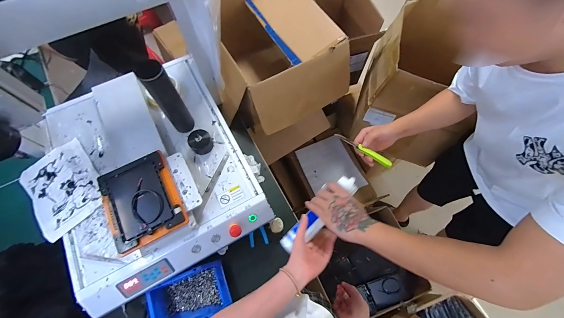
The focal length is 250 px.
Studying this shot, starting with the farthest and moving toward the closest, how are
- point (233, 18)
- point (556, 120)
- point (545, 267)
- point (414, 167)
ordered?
point (414, 167)
point (233, 18)
point (556, 120)
point (545, 267)

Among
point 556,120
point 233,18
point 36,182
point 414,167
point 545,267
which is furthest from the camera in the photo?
point 414,167

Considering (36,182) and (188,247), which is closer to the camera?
(188,247)

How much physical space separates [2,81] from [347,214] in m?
0.688

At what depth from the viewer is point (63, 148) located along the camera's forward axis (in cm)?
67.1

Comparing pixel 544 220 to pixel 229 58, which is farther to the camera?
pixel 229 58

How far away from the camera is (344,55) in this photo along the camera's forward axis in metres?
0.839

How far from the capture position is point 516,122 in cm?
46.9

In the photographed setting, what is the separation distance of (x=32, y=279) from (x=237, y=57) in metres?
1.022

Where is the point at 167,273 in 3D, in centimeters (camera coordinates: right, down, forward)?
(-27.1, 27.3, 58.5)

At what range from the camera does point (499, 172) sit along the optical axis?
0.610 metres

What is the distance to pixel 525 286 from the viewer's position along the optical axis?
0.342m

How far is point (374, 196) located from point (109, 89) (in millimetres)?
1256

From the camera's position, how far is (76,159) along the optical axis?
656 millimetres

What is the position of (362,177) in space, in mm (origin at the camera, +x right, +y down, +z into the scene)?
(444, 103, 1366)

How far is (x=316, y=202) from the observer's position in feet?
1.893

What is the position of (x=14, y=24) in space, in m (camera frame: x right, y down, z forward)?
(-0.451, -0.226, 0.415)

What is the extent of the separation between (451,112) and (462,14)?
1.333ft

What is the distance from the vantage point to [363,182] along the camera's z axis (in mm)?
1366

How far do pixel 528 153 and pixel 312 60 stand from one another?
57.7 centimetres

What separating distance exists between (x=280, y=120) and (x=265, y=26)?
14.50 inches

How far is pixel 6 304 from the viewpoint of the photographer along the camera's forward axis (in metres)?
0.583

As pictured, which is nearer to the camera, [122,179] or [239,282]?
[122,179]
